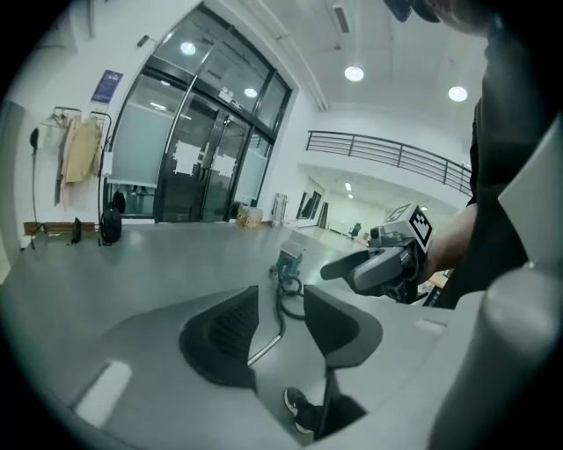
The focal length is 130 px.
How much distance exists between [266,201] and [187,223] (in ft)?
7.317

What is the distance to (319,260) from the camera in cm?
271.7

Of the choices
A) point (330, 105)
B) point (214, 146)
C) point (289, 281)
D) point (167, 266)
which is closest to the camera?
point (167, 266)

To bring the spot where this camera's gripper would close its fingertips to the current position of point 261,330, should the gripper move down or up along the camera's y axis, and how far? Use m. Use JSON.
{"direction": "down", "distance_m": 0.809}

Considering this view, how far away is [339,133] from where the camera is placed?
12.021 ft

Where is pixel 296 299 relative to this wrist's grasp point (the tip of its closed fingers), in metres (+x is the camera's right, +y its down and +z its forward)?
(0.163, 0.820, 1.267)

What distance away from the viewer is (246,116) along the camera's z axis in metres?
2.511

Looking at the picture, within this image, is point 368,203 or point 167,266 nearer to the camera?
point 167,266

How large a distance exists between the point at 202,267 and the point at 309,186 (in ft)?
19.054

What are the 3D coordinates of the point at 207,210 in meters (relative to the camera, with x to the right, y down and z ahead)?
(-1.668, -0.270, 2.732)

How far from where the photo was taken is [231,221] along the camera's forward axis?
134.50 inches

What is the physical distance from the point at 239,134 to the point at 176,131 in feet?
4.599

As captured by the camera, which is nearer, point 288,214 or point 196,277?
point 196,277

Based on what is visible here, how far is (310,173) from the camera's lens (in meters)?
5.626

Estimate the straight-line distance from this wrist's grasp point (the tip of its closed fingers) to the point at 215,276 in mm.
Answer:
1522

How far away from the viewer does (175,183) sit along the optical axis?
1989mm

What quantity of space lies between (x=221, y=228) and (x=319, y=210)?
6.589 metres

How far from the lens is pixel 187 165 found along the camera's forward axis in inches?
80.95

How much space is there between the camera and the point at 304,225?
7096 millimetres

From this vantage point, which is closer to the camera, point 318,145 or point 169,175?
point 169,175

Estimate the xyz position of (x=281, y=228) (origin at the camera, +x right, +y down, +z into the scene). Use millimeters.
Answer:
(-27, 187, 4469)

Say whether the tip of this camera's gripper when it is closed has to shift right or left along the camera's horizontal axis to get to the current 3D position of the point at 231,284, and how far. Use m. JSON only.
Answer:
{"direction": "left", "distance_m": 0.544}

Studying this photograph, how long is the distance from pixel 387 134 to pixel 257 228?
480.2 cm

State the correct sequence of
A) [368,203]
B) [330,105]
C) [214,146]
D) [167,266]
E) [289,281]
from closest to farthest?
[167,266] < [289,281] < [214,146] < [330,105] < [368,203]

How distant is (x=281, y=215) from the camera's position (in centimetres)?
451.2

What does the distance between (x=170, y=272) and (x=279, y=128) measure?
168.10 inches

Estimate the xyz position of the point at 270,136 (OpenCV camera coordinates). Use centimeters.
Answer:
(-31.8, -241.8, 333.9)
